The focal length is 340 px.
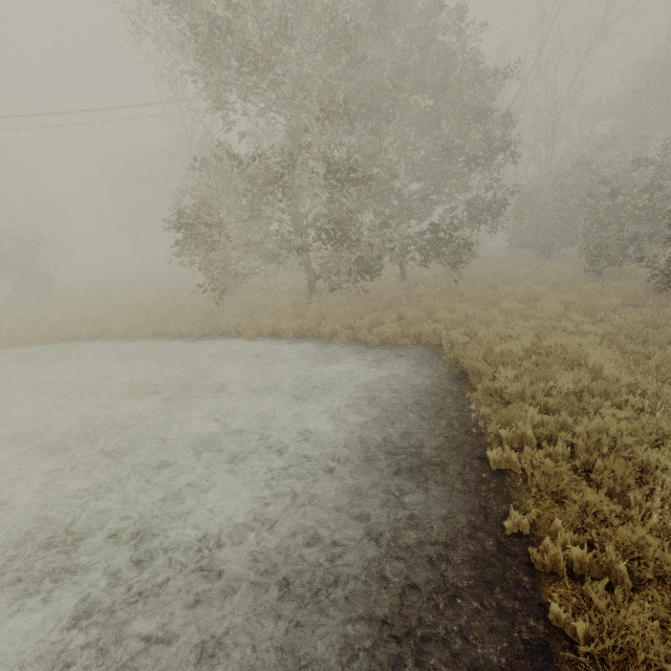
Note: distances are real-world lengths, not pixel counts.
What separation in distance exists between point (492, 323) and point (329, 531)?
8705 mm

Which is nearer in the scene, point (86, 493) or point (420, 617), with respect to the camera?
point (420, 617)

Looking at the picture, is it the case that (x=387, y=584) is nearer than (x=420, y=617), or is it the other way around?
(x=420, y=617)

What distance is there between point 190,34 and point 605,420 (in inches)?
470

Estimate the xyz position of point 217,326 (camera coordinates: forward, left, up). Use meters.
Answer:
(13.09, 4.60, 0.35)

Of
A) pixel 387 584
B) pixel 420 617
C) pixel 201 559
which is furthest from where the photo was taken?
pixel 201 559

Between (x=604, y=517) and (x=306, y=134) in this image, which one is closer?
(x=604, y=517)

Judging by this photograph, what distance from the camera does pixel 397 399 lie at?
7465mm

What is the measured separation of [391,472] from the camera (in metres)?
5.34

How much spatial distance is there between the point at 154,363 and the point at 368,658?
10673 millimetres

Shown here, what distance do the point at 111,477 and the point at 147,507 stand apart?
53.9 inches

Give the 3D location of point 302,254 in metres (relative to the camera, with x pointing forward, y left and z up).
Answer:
(13.48, 1.33, 3.27)

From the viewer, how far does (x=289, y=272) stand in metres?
26.3

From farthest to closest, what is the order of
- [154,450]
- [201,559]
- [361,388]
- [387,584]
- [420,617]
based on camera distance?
[361,388]
[154,450]
[201,559]
[387,584]
[420,617]

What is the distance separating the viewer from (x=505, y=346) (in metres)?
8.12

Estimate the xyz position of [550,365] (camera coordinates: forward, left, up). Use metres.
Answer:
(7.80, -5.01, -0.70)

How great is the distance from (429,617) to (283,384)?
245 inches

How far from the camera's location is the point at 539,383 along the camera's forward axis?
6.55m

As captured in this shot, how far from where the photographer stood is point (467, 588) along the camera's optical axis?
3566 mm

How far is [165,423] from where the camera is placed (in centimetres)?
767

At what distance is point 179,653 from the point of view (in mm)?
3297
